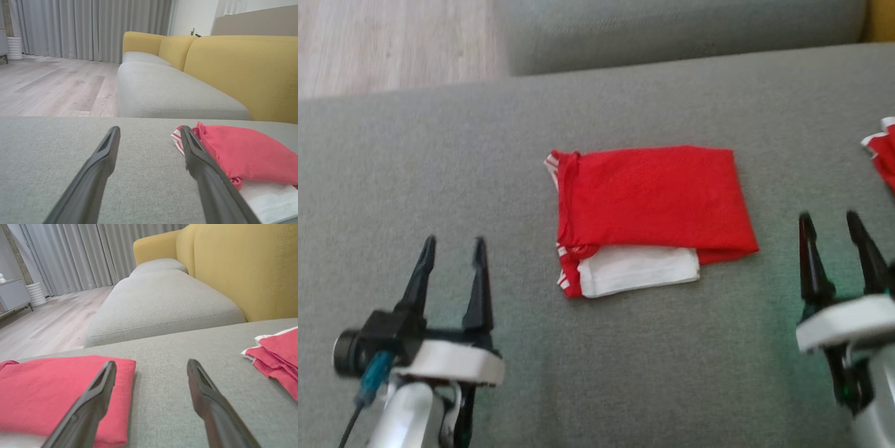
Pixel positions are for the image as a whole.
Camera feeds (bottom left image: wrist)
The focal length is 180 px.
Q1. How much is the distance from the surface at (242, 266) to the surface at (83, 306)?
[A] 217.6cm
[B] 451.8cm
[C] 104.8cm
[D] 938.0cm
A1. A

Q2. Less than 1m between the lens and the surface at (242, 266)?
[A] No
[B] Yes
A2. B

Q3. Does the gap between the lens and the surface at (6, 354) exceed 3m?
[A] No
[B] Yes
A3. A

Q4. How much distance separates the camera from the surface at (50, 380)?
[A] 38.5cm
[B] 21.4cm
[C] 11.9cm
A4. B

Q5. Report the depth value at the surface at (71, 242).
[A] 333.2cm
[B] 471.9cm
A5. A

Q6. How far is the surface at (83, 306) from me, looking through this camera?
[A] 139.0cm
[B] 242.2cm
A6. B

